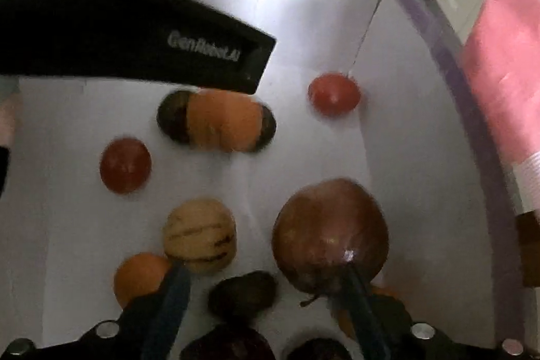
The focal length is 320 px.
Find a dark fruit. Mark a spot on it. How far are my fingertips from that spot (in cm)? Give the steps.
Where the fingertips would meet: pixel (268, 277), depth ≈ 12.9 cm
Dark fruit: pixel (244, 295), depth ≈ 17.2 cm
Ahead = object depth - fingertip depth = 17.2 - 12.9 = 4.3 cm
Right of the fingertips ≈ -1.3 cm
Down from the fingertips ≈ 2.3 cm
Total distance = √(ahead² + right² + down²) = √(4.3² + (-1.3)² + 2.3²) = 5.0 cm
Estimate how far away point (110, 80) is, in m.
0.252
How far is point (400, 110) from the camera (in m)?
0.192
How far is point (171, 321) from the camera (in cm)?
9.0
